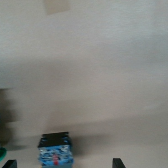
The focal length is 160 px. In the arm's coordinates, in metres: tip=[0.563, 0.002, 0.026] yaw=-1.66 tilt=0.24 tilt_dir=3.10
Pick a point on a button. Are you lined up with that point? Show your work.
Button: at (56, 160)
Where the gripper would land: (66, 157)
Offset right in the picture ≈ -0.011 m
Offset up in the picture ≈ -0.002 m
Picture right, in the arm's axes = (cos(yaw), sin(yaw)) = (cos(-1.66), sin(-1.66)) = (-0.089, -0.996)
Picture up, in the arm's axes = (-sin(yaw), cos(yaw)) = (0.996, -0.089)
Move = offset right × picture right + offset up × picture up = -0.011 × (-0.089, -0.996) + (-0.002) × (0.996, -0.089) = (-0.001, 0.011) m
Goal = tip + move = (0.563, 0.002) + (-0.001, 0.011) = (0.562, 0.013) m
Distance to move = √((-0.001)² + 0.011²) = 0.011 m
Lined up (within 0.02 m)? 0.011 < 0.02, so yes
